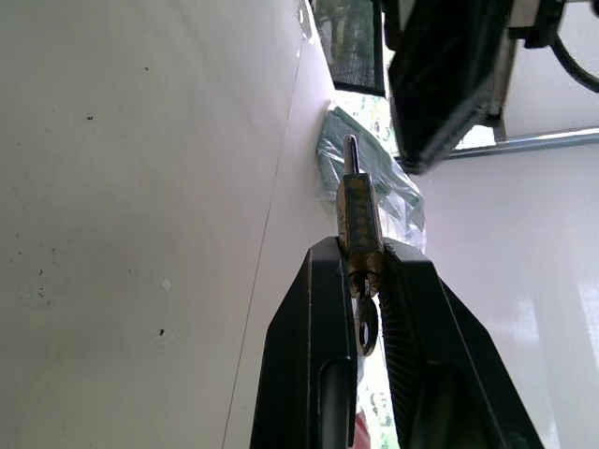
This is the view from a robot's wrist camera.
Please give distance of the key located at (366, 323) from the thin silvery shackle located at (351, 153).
66 millimeters

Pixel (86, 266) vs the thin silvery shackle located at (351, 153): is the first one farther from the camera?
Yes

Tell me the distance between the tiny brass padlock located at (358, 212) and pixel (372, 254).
15 millimeters

